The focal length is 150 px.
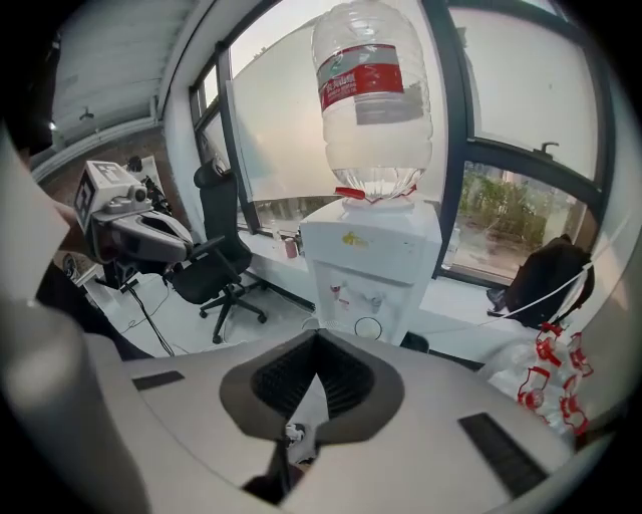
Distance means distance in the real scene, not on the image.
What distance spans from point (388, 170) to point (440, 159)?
22.14 inches

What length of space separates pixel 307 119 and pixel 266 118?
0.424 m

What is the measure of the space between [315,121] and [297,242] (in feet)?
2.691

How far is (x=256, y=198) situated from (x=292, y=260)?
88.5 cm

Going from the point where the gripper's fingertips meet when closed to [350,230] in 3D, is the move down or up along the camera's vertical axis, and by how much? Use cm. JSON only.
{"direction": "up", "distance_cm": 10.1}

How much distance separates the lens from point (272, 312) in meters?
1.175

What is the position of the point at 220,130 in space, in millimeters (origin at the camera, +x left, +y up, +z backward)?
(1139, 1432, -1237)

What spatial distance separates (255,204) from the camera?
5.089ft

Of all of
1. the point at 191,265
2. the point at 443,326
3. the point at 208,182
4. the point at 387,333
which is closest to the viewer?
the point at 387,333

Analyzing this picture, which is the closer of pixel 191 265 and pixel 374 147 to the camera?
pixel 374 147

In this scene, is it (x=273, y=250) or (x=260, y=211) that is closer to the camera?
(x=273, y=250)

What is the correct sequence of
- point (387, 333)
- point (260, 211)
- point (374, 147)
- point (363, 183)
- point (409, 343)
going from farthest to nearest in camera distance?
point (260, 211), point (409, 343), point (387, 333), point (363, 183), point (374, 147)

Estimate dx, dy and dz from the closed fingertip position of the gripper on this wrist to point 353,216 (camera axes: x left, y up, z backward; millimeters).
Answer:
(-77, 135, -200)

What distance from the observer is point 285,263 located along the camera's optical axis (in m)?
1.072

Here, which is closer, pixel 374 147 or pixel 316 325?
pixel 374 147

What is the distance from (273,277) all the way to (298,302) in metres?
0.309

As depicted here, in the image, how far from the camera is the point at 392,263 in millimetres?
273

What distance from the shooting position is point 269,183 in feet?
4.135

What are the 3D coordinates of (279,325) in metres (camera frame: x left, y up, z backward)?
(0.308, -0.534, -1.065)

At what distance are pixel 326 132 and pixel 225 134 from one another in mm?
1532

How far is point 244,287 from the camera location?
113.0 centimetres

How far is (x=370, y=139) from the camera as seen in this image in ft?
0.728

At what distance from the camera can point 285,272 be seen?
1.112 metres

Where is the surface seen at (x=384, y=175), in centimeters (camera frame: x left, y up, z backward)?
(-12.5, 15.5, -25.9)

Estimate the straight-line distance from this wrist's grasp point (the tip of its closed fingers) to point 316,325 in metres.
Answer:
1.015

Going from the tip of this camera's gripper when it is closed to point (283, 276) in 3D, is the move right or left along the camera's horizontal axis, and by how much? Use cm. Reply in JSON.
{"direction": "left", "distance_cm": 28.2}

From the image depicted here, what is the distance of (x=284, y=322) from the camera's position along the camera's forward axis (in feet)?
3.556
